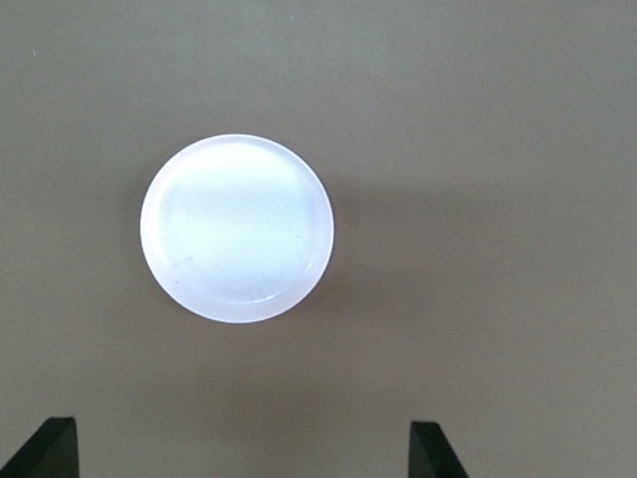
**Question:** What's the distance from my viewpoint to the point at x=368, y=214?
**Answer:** 56.1 centimetres

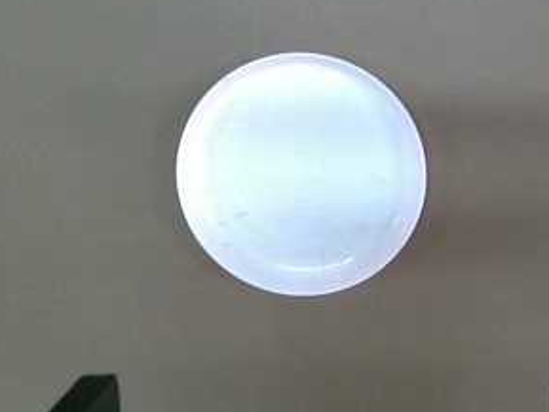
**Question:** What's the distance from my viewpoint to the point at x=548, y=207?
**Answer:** 54.6 centimetres

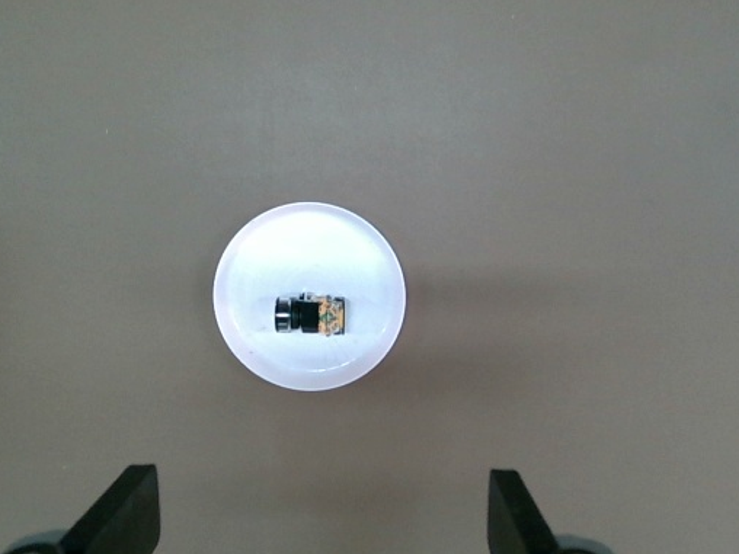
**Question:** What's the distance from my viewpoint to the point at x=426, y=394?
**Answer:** 57.4 centimetres

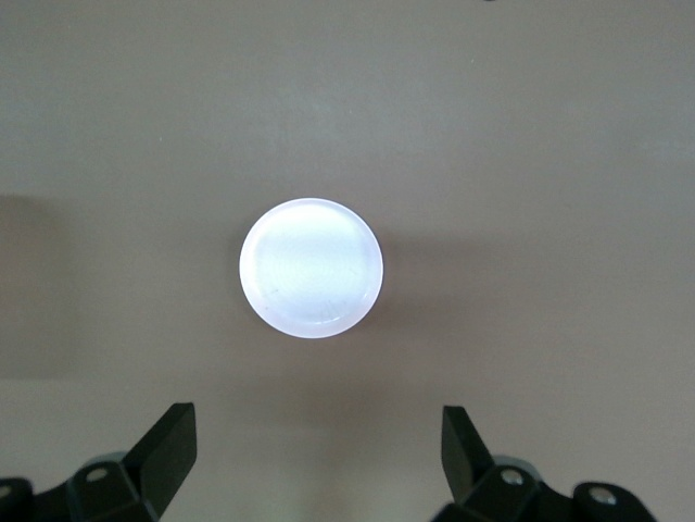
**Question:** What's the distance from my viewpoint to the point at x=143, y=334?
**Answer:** 57.8 centimetres

